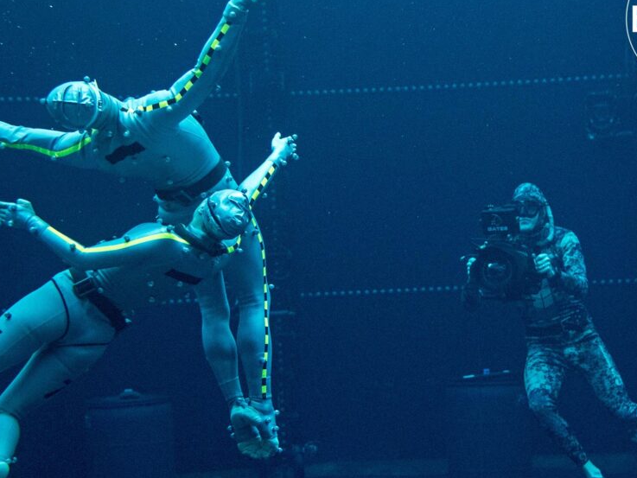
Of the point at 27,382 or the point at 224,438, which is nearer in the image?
the point at 27,382

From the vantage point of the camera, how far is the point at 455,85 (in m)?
5.91

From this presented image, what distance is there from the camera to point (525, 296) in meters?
5.24

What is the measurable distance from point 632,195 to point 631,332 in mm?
852

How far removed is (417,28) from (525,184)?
1.30 m

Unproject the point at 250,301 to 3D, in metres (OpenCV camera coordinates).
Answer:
(-0.27, 0.25, 3.76)

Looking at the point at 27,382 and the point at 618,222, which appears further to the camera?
the point at 618,222

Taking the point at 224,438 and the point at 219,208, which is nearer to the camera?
the point at 219,208

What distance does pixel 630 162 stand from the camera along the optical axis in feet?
19.1

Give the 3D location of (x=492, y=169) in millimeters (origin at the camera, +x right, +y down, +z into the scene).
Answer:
(1096, -436, 5912)

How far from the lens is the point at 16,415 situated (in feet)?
11.4

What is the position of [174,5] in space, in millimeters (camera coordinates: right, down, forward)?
(-893, -1444, 5823)

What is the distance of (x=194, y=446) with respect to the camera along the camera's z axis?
5.90 metres

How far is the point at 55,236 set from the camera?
3257 mm

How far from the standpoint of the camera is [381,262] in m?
5.95

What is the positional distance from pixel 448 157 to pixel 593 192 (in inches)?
36.7

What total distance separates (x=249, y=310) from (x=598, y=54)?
326cm

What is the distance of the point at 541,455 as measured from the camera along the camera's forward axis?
19.3 ft

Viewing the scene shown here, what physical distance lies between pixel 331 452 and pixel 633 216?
7.91ft

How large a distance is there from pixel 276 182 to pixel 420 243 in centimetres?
100

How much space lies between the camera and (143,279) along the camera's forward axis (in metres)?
3.48
